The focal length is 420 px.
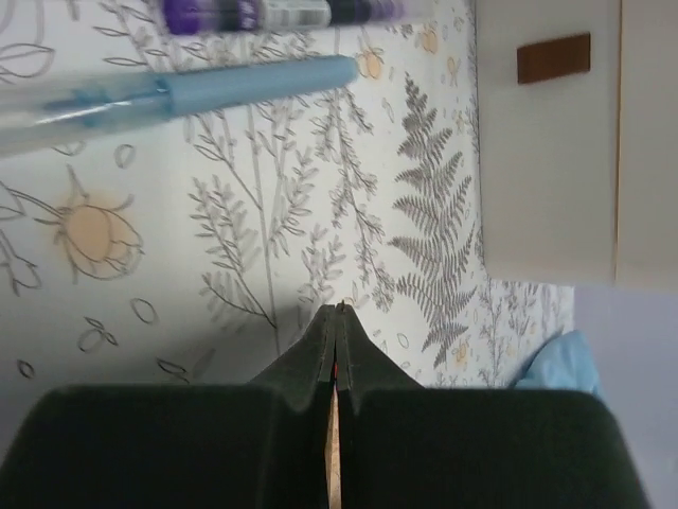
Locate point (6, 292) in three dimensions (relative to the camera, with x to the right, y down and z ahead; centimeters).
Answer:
(-6.8, 0.7, 8.4)

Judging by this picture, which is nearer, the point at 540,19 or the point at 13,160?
the point at 13,160

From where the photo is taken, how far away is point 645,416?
0.528 meters

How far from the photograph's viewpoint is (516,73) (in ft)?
0.822

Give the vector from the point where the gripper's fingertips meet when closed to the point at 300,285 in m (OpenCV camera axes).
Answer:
(-0.013, -0.010, 0.001)

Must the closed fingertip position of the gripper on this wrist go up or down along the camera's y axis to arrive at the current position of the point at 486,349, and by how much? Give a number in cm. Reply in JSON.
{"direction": "down", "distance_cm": 4.5}

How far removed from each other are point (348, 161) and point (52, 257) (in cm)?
10.9

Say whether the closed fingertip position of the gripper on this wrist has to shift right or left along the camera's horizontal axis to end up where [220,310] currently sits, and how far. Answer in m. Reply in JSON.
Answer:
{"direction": "left", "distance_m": 0.034}

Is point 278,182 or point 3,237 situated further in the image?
point 278,182

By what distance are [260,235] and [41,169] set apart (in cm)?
6.1

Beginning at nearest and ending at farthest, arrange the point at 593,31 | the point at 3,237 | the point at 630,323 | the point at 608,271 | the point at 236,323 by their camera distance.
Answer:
the point at 3,237
the point at 236,323
the point at 593,31
the point at 608,271
the point at 630,323

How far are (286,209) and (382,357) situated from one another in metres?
0.069

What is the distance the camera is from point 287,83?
132 mm

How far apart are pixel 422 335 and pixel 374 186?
0.286 feet

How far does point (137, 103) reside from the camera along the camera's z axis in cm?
10.0

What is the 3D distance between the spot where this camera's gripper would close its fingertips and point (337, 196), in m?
0.046

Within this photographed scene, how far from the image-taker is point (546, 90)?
0.241m

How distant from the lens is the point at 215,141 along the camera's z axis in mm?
121

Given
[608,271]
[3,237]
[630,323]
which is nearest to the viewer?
[3,237]

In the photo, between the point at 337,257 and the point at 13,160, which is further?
the point at 337,257

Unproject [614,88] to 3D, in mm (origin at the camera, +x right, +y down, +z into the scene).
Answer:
(146, -91, 218)

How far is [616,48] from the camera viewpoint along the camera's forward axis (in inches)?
8.45

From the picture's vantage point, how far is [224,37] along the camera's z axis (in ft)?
0.400

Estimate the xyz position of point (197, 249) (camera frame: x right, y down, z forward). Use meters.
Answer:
(-0.040, -0.003, 0.118)

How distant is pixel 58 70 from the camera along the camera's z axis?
3.54 inches

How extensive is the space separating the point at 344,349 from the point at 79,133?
7.8 cm

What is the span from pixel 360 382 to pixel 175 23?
10.0cm
